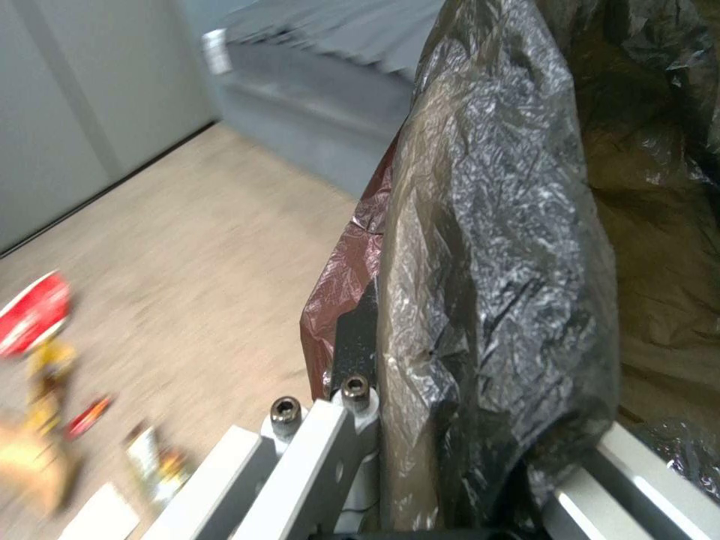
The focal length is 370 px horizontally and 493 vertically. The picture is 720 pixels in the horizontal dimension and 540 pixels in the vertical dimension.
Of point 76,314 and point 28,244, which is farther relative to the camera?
point 28,244

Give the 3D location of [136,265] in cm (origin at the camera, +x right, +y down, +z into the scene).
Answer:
(-59.3, -2.1, 97.2)

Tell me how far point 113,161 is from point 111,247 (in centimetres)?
36.9

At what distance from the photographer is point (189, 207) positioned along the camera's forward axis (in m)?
1.096

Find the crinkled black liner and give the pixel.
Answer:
(487, 262)

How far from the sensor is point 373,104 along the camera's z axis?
61.4cm

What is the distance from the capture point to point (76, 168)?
1201 mm

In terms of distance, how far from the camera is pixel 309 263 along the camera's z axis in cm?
86.8

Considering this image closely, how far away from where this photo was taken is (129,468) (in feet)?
2.082

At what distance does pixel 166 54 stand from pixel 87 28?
0.797 ft

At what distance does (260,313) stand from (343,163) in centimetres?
30.0

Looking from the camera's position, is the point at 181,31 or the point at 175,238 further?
the point at 181,31

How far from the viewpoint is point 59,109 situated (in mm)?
1129

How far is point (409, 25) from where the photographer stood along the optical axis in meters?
0.796

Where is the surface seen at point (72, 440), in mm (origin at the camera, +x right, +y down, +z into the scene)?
(-542, 234, 690)

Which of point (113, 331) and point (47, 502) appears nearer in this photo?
point (47, 502)

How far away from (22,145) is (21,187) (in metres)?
0.096

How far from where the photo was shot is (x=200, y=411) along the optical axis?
2.202 ft
